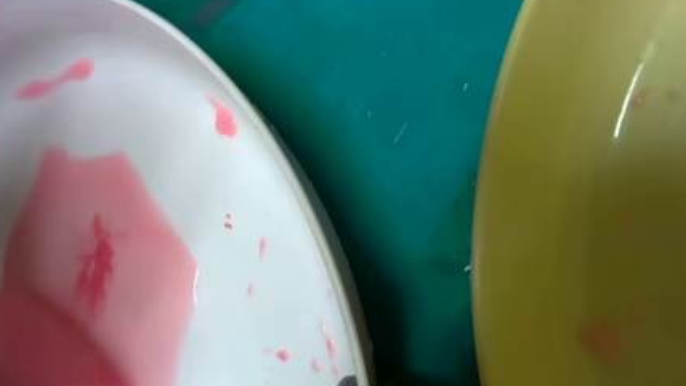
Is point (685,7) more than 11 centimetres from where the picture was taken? No.
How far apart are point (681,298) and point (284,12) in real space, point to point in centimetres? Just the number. 9.4
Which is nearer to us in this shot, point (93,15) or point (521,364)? point (521,364)
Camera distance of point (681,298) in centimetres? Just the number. 7.5
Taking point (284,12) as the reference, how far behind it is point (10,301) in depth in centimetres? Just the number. 2.3
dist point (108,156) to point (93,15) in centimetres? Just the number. 3.3
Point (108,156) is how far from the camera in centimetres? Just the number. 13.2
